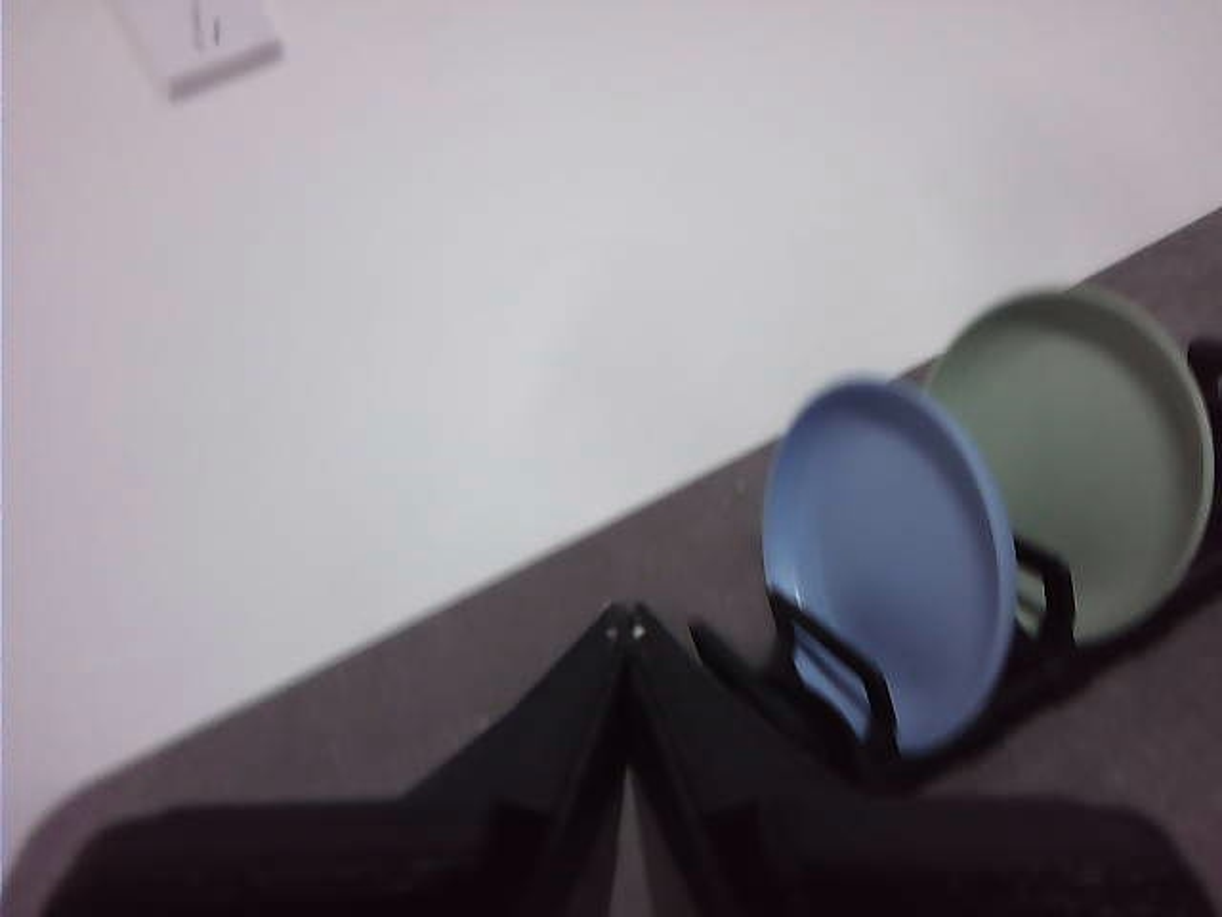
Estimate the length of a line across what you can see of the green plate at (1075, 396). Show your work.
Physical size ≈ 17.4 cm
Opposite edges: (1012, 300), (1178, 579)
Size in the image = √((1178 − 1012)² + (579 − 300)²) = 325 px
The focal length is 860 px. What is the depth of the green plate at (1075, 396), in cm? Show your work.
Distance from the camera = focal length × physical size ÷ size in the image = 860 × 17.4 ÷ 325 = 46.0 cm
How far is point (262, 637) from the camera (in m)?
0.761
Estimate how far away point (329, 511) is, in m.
0.748
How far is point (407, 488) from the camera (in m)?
0.761
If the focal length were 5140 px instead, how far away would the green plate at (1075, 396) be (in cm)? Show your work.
Distance from the camera = focal length × physical size ÷ size in the image = 5140 × 17.4 ÷ 325 = 275.2 cm
